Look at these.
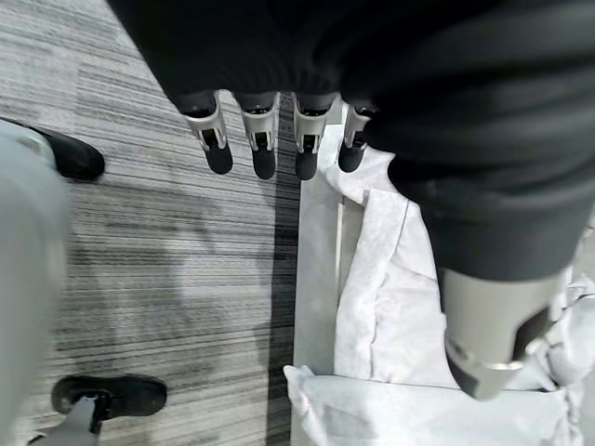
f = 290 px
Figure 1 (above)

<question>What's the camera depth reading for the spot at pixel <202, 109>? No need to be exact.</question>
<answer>114 mm</answer>
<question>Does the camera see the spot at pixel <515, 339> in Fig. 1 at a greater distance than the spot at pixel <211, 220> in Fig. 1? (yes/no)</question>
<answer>No</answer>
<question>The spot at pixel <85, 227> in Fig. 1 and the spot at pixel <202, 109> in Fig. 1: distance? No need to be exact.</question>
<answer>520 mm</answer>
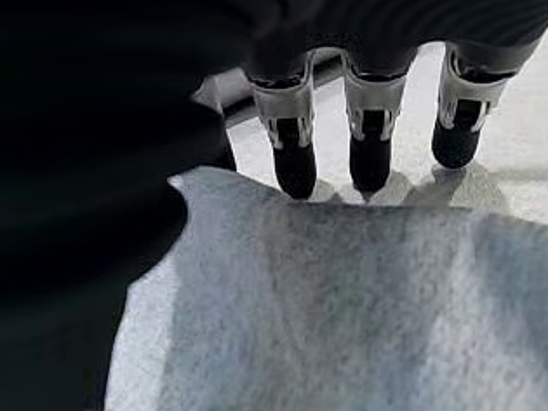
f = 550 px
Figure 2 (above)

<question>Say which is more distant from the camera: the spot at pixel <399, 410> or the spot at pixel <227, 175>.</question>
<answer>The spot at pixel <227, 175></answer>
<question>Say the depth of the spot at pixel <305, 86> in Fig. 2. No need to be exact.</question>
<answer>132 mm</answer>
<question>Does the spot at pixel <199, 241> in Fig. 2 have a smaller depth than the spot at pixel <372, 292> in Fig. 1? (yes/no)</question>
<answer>Yes</answer>
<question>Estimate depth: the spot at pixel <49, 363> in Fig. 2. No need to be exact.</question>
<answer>63 mm</answer>
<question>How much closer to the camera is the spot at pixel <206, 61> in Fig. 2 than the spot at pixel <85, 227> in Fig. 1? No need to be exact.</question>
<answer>444 mm</answer>
